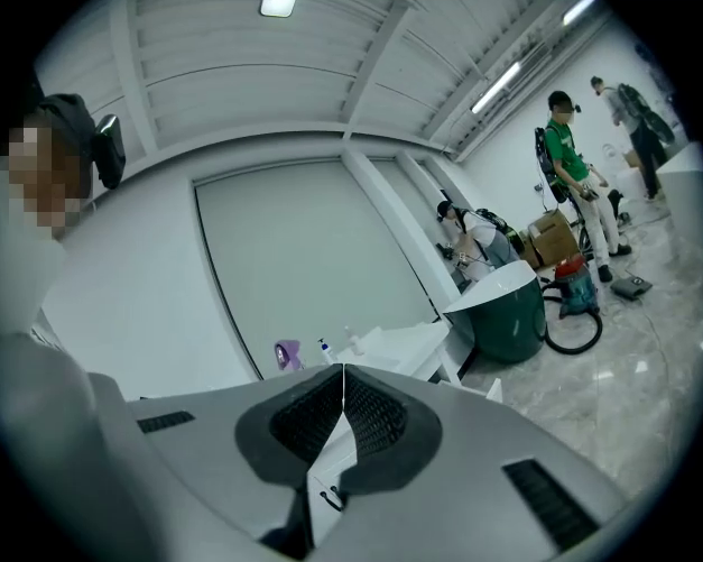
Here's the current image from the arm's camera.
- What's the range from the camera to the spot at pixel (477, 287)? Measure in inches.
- The camera is 56.9 inches from the spot at pixel (477, 287).
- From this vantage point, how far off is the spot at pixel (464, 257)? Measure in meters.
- Roughly 1.882 meters from the viewpoint.
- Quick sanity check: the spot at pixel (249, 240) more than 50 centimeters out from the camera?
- yes
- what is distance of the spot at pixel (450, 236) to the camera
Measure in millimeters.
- That's 2046 millimeters.
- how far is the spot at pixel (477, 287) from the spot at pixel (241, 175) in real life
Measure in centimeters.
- The distance is about 243.7 centimeters.
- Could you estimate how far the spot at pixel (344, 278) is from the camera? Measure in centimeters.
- That's 127.2 centimeters.
